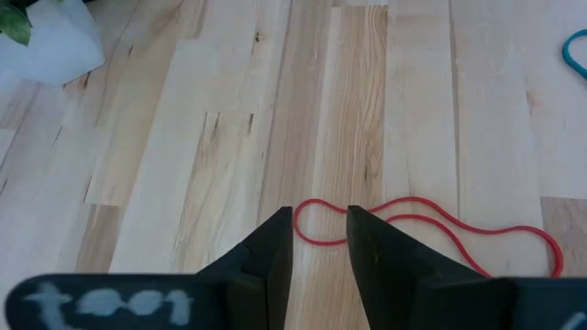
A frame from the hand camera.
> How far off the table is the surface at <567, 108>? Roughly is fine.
Its height is 0 inches.
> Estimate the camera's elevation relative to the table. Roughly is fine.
It's 7 inches up.
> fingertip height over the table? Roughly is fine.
The tips are 3 inches up.
